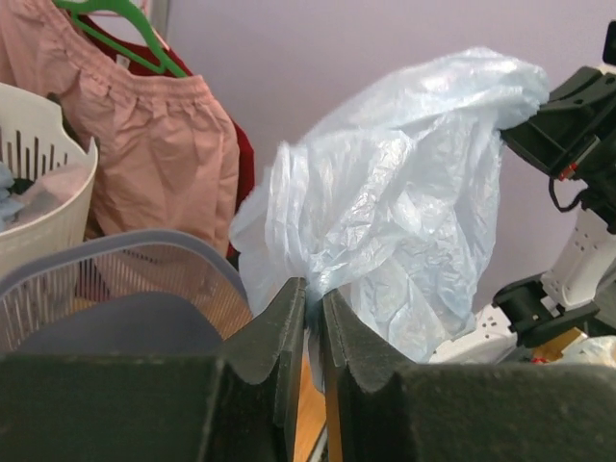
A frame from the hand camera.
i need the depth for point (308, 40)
31.3 inches
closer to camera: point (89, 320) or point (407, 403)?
Point (407, 403)
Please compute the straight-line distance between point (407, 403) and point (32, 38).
29.8 inches
